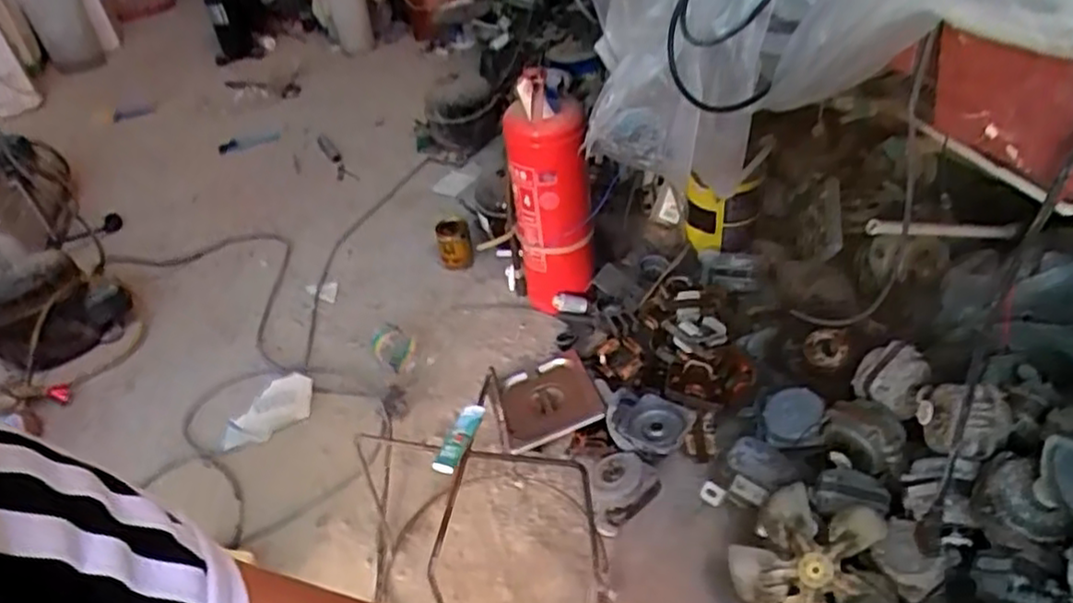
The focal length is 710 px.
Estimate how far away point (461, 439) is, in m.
0.72
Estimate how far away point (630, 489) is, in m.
0.94
